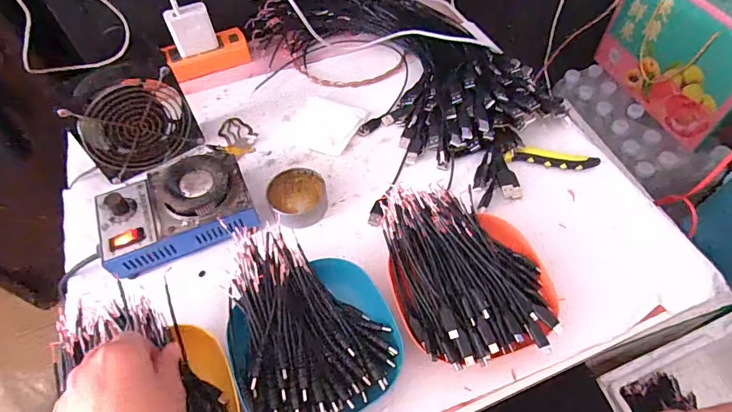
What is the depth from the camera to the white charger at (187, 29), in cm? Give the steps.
Opposite edges: (175, 0), (195, 55)
Actual span across the line of sight ≈ 8.1 cm
Span in the image = √((195 - 175)² + (55 - 0)²) = 59 px
Focal length ≈ 440 px
Distance from the camera = focal length × actual span / span in the image = 440 × 8.1 / 59 = 60.4 cm
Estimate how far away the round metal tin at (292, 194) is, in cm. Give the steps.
Opposite edges: (266, 197), (327, 197)
Actual span across the line of sight ≈ 6.8 cm
Span in the image = 327 - 266 = 61 px
Distance from the camera = focal length × actual span / span in the image = 440 × 6.8 / 61 = 49.0 cm
